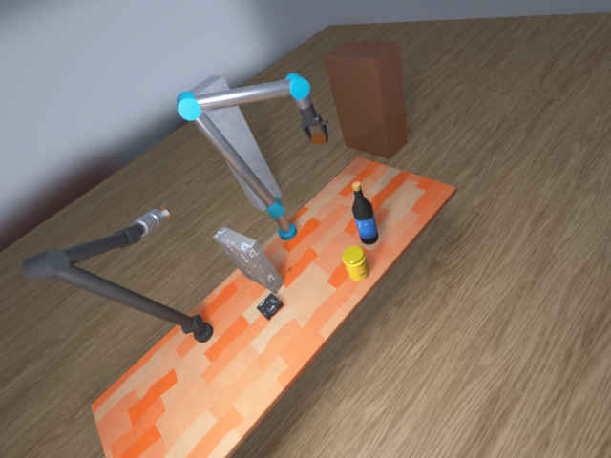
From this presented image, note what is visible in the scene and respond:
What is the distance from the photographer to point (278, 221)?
136.0 centimetres

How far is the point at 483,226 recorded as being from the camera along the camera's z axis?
2119 millimetres

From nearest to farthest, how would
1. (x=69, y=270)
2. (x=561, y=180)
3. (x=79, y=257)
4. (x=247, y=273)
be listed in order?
(x=69, y=270) → (x=79, y=257) → (x=247, y=273) → (x=561, y=180)

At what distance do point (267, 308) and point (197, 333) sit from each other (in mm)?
285

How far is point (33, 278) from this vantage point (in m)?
0.672

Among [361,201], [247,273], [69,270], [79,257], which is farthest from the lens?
[247,273]

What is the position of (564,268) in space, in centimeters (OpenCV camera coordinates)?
(149.8, 22.9, 177.9)

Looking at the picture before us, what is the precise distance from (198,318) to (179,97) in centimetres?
77.0

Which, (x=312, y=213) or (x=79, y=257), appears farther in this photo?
(x=312, y=213)

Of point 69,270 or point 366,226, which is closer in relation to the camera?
point 69,270

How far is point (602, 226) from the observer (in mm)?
1869

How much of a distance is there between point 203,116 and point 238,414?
0.962 m

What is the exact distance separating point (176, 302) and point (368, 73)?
2385 mm

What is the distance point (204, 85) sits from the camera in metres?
2.195

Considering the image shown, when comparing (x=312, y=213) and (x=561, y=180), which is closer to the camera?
(x=312, y=213)

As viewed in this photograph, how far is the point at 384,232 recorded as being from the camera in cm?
128.9

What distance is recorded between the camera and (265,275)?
1170 mm

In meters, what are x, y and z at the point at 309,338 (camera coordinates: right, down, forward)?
(0.015, 0.386, 1.087)

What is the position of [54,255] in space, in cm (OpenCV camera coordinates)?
(-55.4, 5.8, 68.0)

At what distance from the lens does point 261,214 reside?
9.640ft

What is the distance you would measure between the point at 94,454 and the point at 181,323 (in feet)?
5.297

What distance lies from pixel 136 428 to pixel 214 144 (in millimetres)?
1018

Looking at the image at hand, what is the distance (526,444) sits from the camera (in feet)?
4.442
